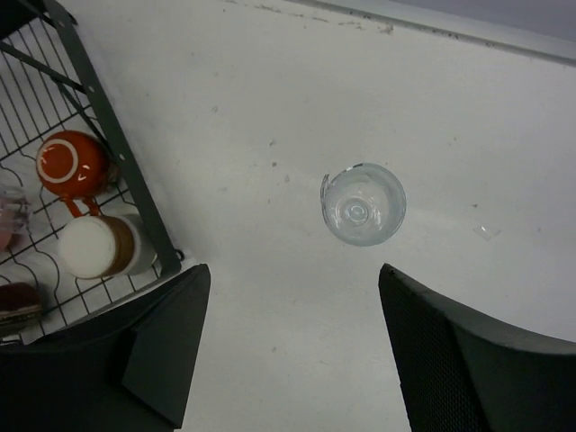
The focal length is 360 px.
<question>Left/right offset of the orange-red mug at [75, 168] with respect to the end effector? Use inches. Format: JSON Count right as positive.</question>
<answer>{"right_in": -9.7}</answer>
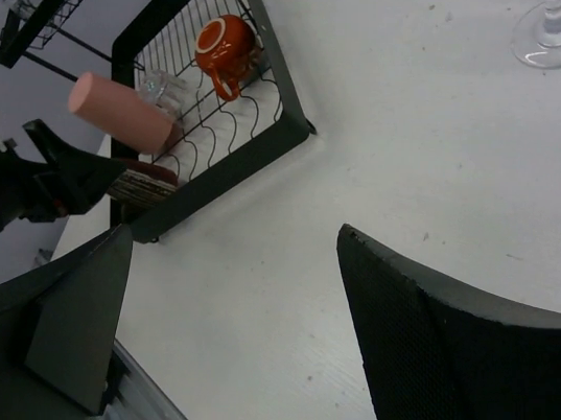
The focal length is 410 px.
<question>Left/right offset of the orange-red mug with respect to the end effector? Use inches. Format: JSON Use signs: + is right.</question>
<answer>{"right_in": -0.3}</answer>
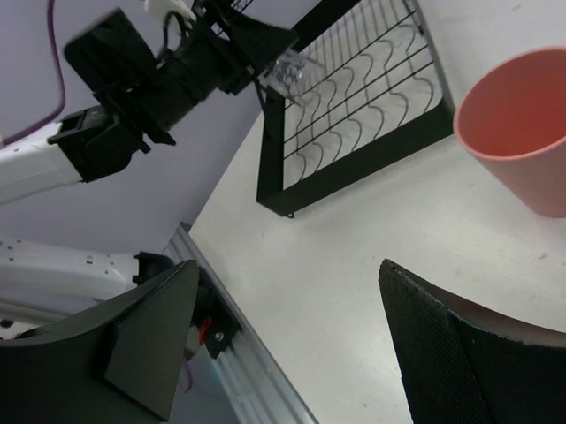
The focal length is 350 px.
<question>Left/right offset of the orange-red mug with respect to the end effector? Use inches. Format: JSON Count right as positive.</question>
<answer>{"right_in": 7.0}</answer>
